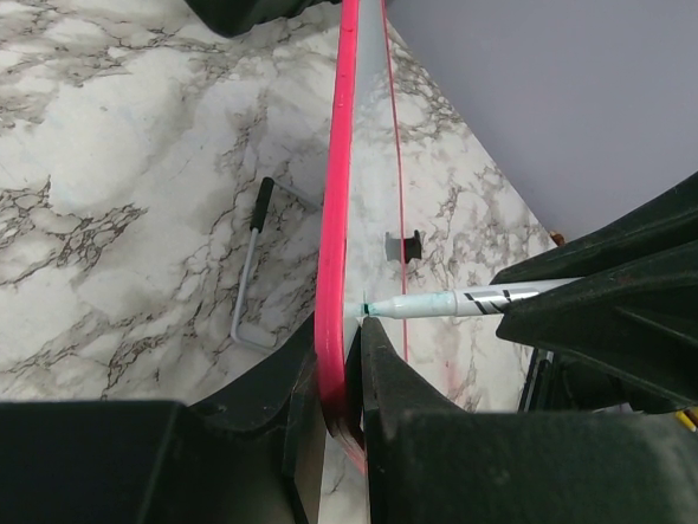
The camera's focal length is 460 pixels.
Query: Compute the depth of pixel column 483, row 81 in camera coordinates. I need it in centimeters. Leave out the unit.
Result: 72.9
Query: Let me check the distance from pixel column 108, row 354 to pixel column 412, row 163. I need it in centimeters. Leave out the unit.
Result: 41.6
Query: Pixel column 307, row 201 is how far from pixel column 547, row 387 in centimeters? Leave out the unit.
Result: 36.5
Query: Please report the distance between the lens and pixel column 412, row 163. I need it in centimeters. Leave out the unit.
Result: 57.5
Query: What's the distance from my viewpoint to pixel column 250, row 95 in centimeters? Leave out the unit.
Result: 43.6
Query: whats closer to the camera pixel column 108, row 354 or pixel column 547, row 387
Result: pixel column 108, row 354
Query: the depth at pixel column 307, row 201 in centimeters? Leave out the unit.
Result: 42.3
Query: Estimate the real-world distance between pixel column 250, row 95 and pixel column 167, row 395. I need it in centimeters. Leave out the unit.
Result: 28.5
